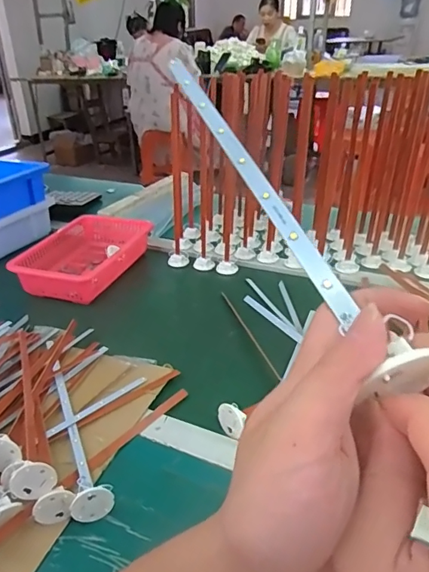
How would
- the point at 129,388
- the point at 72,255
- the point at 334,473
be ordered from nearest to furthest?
1. the point at 334,473
2. the point at 129,388
3. the point at 72,255

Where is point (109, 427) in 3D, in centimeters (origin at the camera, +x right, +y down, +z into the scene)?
(-12.0, 16.0, 51.7)

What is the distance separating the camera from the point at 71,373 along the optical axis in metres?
0.60

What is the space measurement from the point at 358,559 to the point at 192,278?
0.71m

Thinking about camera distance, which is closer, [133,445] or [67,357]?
[133,445]

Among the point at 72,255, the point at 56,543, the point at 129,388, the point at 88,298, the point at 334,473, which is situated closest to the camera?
the point at 334,473

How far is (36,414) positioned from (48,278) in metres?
0.36

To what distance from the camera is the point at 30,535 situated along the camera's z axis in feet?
1.33

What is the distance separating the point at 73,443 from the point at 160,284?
0.41 meters

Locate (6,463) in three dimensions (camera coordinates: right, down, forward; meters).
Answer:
(-0.198, 0.168, 0.425)

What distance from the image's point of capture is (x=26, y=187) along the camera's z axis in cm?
96.8

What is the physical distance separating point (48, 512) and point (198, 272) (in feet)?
1.75

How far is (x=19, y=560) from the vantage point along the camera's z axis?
389 mm

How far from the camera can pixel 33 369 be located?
0.57 metres

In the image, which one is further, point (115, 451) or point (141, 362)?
point (141, 362)

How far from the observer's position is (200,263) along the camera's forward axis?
888 mm

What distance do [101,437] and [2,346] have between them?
22.9 cm

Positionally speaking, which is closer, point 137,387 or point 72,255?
point 137,387

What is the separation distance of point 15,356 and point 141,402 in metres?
0.19

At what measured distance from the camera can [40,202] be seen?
3.342ft

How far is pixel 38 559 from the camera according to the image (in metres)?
0.39

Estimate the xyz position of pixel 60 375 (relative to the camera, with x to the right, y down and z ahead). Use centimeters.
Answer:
(-19.8, 11.4, 58.4)

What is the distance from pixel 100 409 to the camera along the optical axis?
21.14 inches
